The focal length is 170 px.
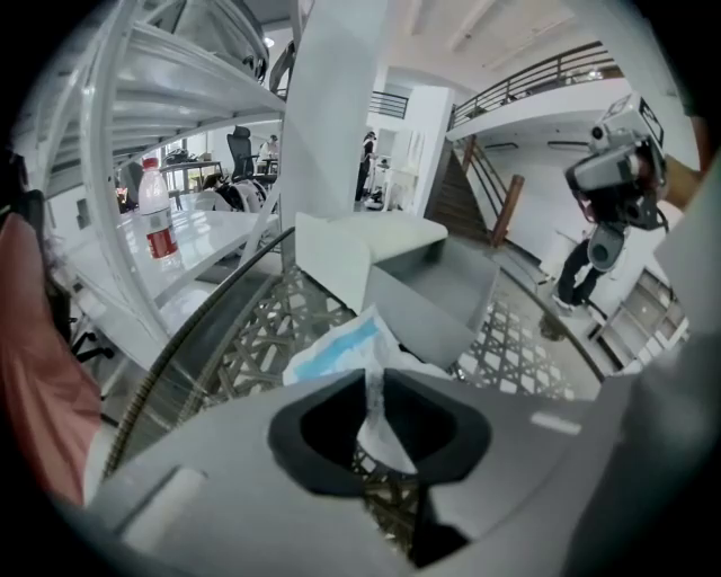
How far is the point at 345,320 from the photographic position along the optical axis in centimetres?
19.2

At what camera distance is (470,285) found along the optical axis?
0.943ft

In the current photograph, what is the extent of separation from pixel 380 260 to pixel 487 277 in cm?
22.9

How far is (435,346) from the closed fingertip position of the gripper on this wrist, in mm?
55

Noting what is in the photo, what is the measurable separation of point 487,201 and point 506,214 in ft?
2.52

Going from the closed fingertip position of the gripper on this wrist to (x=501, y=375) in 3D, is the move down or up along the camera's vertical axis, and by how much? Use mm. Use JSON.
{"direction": "down", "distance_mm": 53}

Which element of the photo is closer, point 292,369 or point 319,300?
point 292,369

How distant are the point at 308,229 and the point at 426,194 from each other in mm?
2526

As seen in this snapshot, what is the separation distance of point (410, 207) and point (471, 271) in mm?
2615

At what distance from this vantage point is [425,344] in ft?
0.46

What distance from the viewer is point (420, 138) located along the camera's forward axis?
216.9 cm

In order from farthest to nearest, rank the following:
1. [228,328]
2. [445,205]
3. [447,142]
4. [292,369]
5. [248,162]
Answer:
[445,205], [447,142], [248,162], [228,328], [292,369]

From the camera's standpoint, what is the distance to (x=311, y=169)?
0.41 meters

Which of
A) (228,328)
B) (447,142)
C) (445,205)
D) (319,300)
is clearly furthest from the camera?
(445,205)

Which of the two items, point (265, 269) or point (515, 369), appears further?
point (265, 269)

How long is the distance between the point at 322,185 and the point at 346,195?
0.07m

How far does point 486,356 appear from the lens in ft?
0.58

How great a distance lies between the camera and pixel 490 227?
2680 millimetres

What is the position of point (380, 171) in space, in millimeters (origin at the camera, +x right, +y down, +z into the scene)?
(300, -2512, 3296)

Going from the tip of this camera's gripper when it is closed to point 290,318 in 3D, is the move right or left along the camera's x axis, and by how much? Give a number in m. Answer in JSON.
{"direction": "left", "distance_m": 0.094}

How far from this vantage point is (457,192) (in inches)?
109.38

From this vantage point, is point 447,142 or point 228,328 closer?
point 228,328

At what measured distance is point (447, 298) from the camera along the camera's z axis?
25.0 cm

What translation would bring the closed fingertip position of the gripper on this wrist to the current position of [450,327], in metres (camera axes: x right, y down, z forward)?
(0.055, -0.023, 0.009)

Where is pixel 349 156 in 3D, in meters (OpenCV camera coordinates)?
(-0.045, -0.356, 0.395)

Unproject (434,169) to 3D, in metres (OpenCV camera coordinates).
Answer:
(0.937, -1.621, 1.987)

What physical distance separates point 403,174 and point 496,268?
8.881 feet
